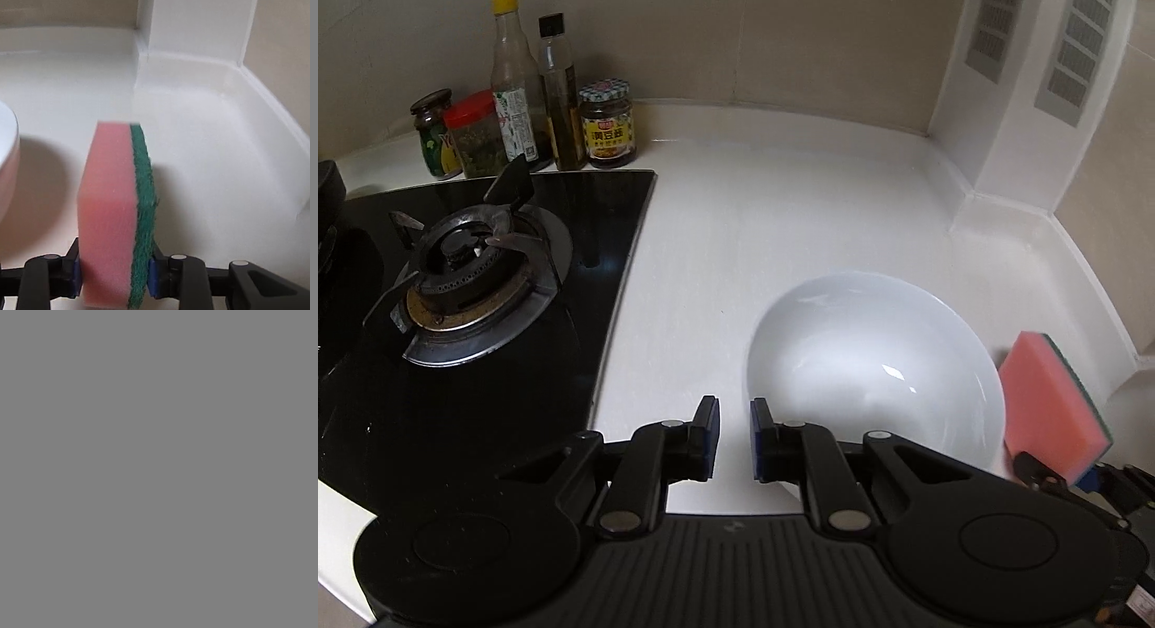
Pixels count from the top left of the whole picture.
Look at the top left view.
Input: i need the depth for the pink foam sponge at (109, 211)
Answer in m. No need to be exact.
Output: 0.11 m
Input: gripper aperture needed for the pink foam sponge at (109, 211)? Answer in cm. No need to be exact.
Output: 3 cm
